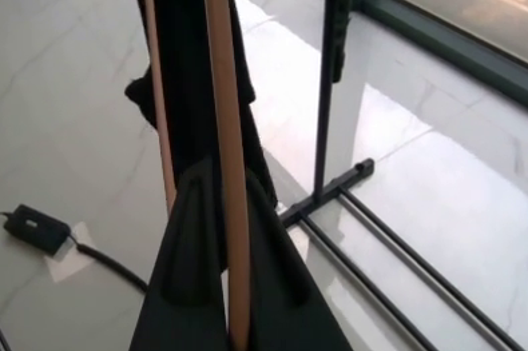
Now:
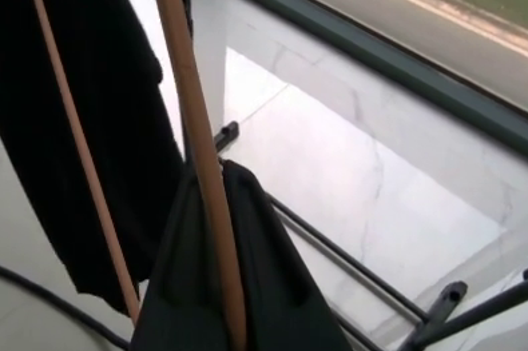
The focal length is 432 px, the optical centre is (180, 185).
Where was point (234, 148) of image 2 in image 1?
[366, 186]
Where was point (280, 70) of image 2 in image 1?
[426, 109]
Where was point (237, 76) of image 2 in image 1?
[375, 113]
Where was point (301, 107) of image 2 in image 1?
[447, 151]
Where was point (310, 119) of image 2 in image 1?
[457, 165]
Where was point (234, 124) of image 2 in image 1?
[370, 162]
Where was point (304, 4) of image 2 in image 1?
[462, 42]
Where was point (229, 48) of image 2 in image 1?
[368, 84]
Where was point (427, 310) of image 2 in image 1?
out of view
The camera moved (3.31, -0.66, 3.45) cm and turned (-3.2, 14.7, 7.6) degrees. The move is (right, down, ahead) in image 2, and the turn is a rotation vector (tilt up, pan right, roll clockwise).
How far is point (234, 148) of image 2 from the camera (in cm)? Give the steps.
In image 1: (366, 186)
Lens distortion: small
With the camera's turn undone = (366, 186) rotated by (3.2, -14.7, -7.6) degrees = (243, 147)
Parallax in x = 243 − 234 = 9 px, too small to triangulate
Depth ≈ 126.0 cm
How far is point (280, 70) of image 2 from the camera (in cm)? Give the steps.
In image 1: (426, 109)
Lens distortion: small
With the camera's turn undone = (426, 109) rotated by (3.2, -14.7, -7.6) degrees = (286, 70)
Parallax in x = 286 − 280 = 6 px, too small to triangulate
Depth ≈ 138.6 cm
